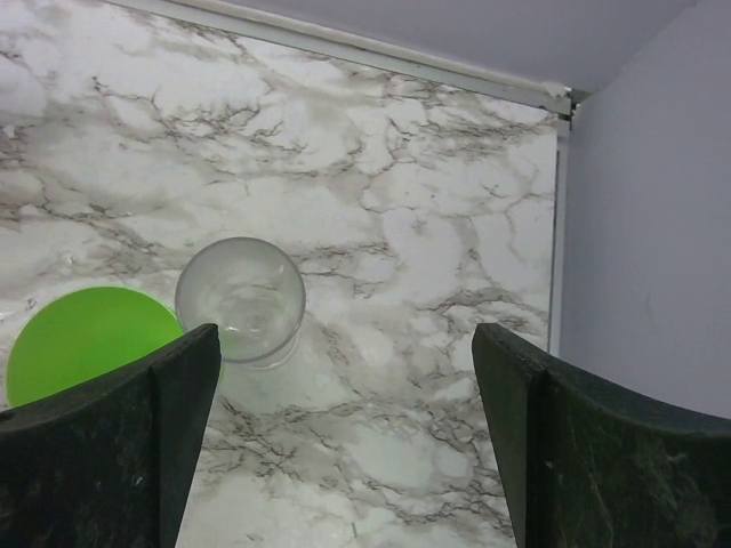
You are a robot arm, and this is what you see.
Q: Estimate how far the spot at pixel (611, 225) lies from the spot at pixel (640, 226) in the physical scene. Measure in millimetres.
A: About 37 millimeters
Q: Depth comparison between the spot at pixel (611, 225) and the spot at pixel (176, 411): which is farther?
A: The spot at pixel (611, 225)
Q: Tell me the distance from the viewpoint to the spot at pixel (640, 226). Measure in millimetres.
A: About 406 millimeters
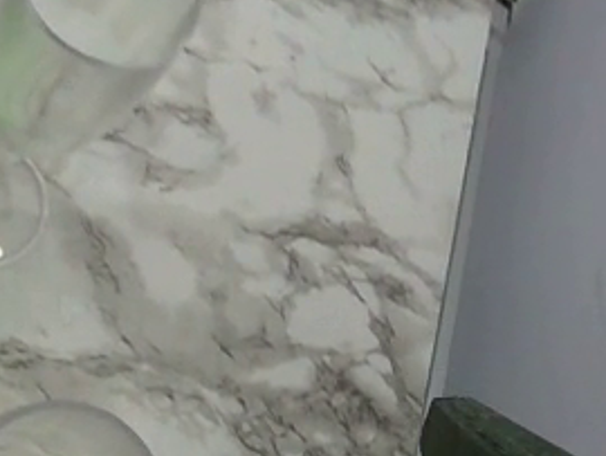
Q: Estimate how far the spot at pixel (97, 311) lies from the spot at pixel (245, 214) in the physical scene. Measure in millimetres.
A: About 103 millimeters
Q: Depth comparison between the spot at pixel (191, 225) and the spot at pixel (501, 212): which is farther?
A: The spot at pixel (501, 212)
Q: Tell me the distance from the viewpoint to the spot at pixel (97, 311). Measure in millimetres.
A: About 433 millimeters
